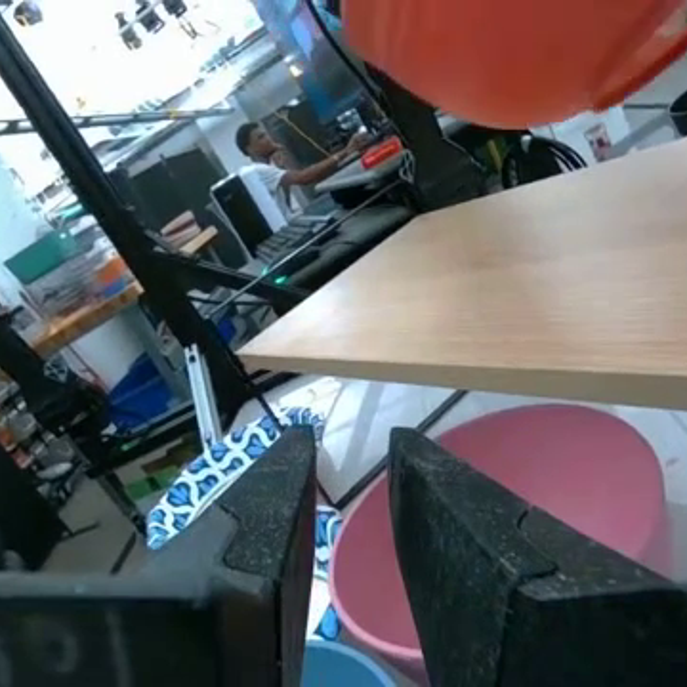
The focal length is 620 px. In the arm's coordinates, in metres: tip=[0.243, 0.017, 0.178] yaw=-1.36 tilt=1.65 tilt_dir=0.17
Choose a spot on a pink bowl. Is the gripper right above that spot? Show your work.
Pink bowl: pixel (565, 455)
Spot straight below the gripper: (478, 651)
Gap right in the image ~ 0.060 m
Gap up in the image ~ 0.177 m
Image right, in the arm's axes = (cos(yaw), sin(yaw)) = (cos(-1.36), sin(-1.36)) = (0.209, -0.978)
Image up, in the arm's axes = (-sin(yaw), cos(yaw)) = (0.978, 0.209)
Move = gap right * image right + gap up * image up = 0.060 * (0.209, -0.978) + 0.177 * (0.978, 0.209) = (0.186, -0.022) m
Target = tip + move = (0.243, 0.017) + (0.186, -0.022) = (0.429, -0.005) m
Length of the move = sqrt(0.186**2 + (-0.022)**2) = 0.187 m
Lined up (within 0.02 m)? 0.187 >= 0.02, so no
